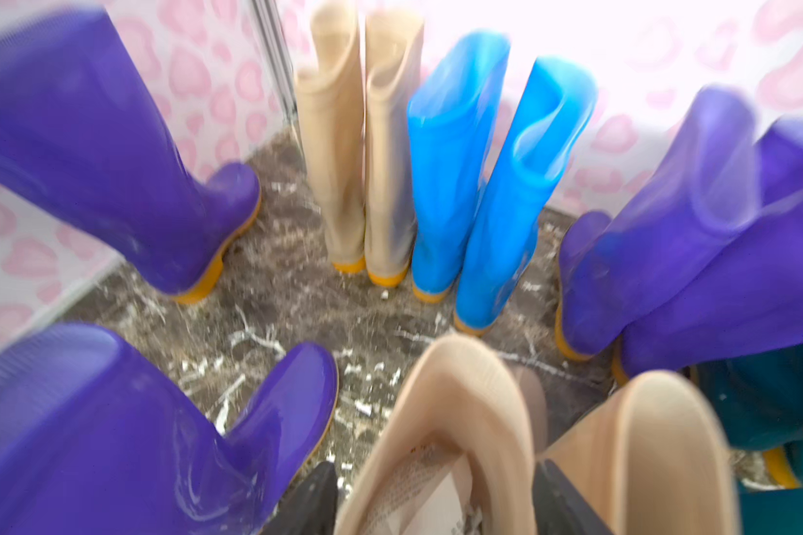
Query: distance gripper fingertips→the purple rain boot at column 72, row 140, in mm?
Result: Roughly 399mm.
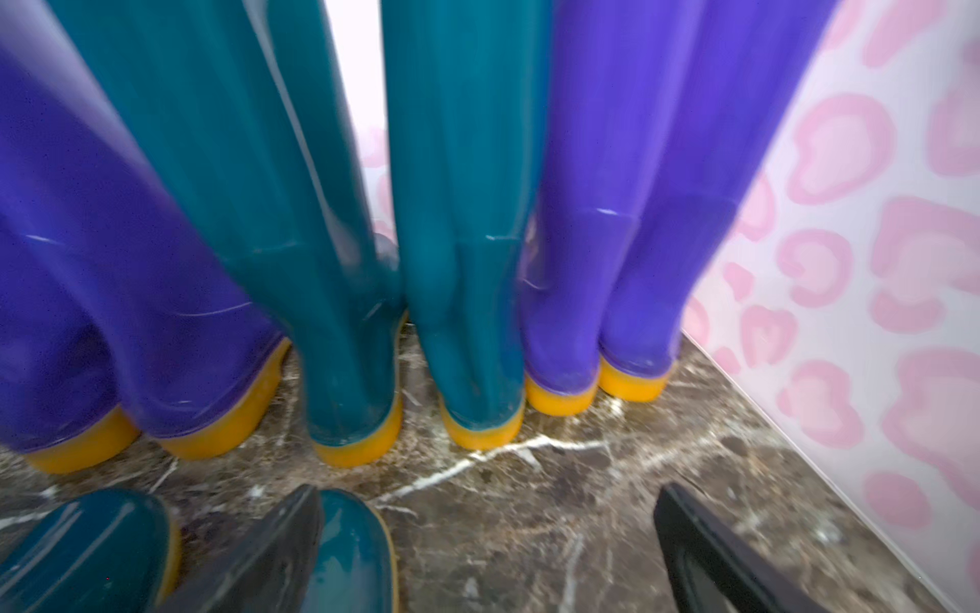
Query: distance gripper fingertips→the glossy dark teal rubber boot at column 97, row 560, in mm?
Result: Roughly 182mm.
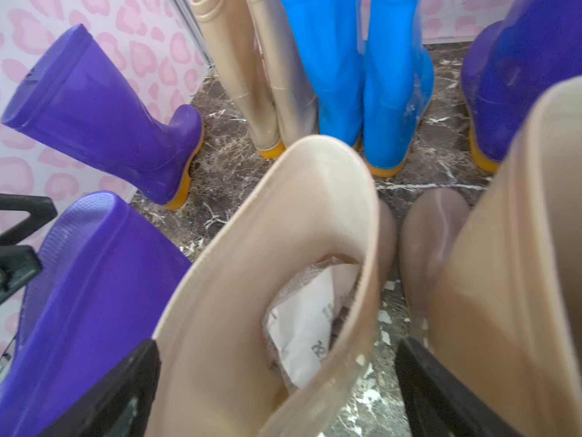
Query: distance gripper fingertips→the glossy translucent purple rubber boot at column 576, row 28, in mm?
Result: Roughly 284mm.
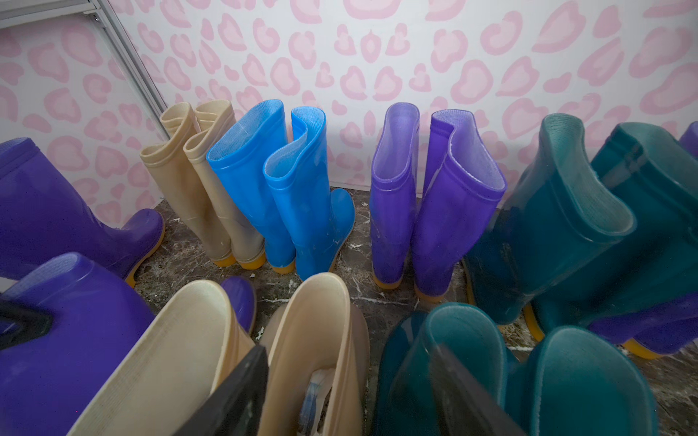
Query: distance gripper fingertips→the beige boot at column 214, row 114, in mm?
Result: Roughly 412mm.
